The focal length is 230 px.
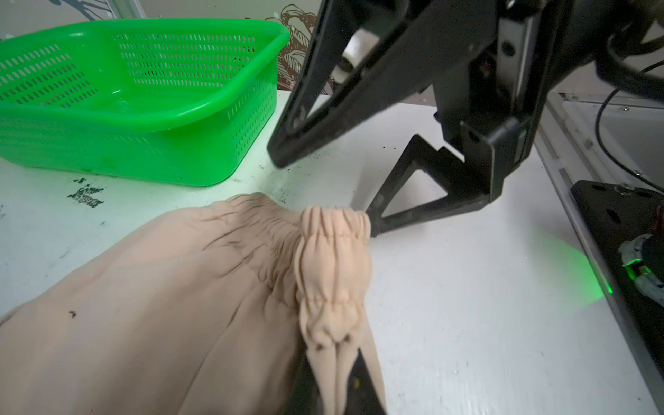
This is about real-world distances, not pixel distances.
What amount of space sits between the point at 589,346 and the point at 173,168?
35.1cm

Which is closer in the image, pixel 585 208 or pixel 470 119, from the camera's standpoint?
pixel 470 119

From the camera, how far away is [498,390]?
13.8cm

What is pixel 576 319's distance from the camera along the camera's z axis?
162mm

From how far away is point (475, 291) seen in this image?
0.579 ft

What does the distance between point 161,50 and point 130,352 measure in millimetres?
431

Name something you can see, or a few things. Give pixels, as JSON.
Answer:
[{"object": "green mesh basket", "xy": [144, 118]}]

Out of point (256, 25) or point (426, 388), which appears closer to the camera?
point (426, 388)

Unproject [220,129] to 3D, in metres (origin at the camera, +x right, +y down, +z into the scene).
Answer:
(-0.102, -0.063, 0.216)

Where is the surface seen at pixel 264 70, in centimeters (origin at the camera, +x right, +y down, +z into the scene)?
(-7.9, -14.7, 28.0)

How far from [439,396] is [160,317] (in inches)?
6.74

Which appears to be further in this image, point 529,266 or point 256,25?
point 256,25

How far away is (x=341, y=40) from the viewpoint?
98 millimetres

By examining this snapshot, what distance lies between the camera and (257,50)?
0.35m

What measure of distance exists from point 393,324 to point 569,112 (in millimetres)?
401

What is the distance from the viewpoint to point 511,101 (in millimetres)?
96

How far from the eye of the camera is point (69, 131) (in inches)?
8.10

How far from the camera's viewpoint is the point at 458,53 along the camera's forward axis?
2.67 inches
